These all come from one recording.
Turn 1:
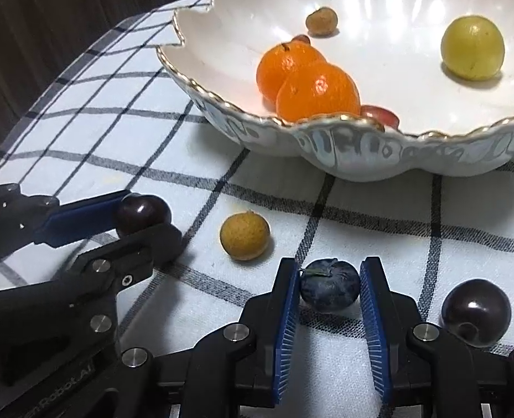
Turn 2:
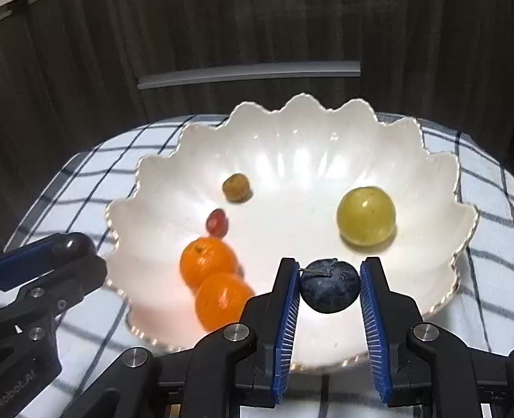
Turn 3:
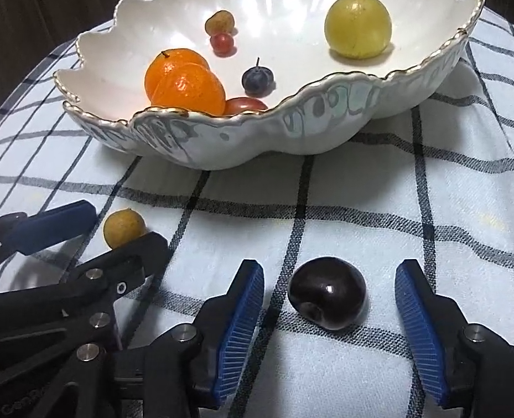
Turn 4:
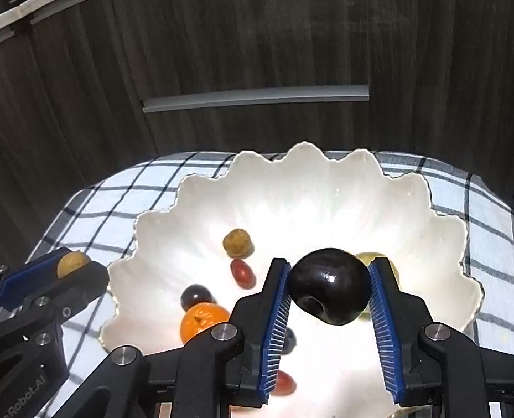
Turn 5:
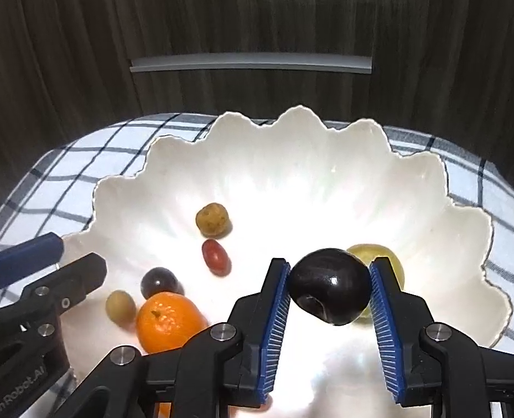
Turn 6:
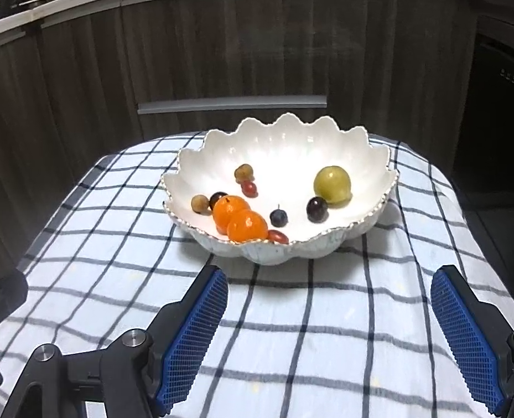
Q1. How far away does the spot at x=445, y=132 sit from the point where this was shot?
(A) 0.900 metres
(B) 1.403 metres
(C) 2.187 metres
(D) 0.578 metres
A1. (A)

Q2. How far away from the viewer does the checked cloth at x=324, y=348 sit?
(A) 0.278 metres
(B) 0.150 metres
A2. (A)

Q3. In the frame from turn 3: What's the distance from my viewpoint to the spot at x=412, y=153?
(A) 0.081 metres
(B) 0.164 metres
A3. (B)

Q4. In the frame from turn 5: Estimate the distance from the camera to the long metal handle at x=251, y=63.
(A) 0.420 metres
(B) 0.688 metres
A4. (B)

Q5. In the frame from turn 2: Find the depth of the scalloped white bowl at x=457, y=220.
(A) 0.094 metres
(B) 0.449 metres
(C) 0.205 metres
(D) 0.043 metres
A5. (C)

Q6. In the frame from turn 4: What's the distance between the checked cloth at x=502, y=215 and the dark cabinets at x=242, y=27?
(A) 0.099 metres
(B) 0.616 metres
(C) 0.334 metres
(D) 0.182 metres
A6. (B)

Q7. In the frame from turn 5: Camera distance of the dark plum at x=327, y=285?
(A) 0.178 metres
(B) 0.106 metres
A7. (B)

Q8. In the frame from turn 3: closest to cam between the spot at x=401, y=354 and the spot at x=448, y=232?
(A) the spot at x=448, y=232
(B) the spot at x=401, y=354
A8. (B)

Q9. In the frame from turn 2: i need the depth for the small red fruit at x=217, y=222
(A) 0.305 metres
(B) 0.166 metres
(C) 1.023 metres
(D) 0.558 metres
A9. (A)

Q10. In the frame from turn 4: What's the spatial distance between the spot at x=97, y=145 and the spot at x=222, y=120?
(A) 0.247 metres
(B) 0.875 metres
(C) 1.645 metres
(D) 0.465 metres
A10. (D)

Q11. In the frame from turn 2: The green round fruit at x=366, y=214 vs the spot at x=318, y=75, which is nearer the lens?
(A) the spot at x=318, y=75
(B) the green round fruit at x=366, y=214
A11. (B)

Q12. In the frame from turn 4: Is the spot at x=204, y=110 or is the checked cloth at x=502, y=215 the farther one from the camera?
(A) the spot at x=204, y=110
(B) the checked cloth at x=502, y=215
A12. (A)

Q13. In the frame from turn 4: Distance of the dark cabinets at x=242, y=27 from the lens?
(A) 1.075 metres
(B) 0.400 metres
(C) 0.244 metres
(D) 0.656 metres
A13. (D)

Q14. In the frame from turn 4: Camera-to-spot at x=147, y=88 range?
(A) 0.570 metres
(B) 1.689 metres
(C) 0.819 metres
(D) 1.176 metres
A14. (C)

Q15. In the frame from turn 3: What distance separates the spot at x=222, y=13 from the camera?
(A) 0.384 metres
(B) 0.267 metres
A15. (B)

